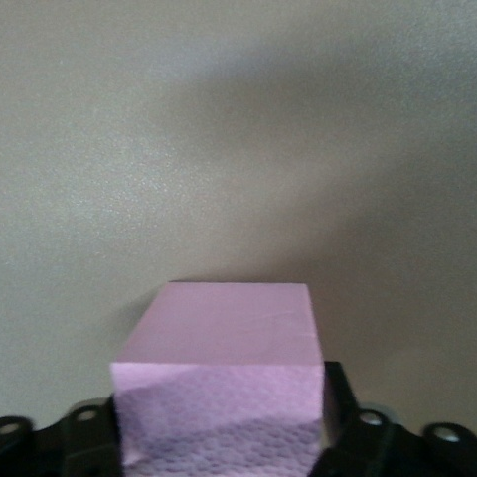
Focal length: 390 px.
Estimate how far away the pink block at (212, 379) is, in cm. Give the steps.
Actual size ≈ 5.9 cm
Opposite edges: (113, 379), (322, 379)
Size in pixels = 322 - 113 = 209 px
Distance = focal length · actual size / size in pixels = 390 · 5.9 / 209 = 11.0 cm
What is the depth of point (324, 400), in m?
0.14
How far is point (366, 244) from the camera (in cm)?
15.8
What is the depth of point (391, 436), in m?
0.10
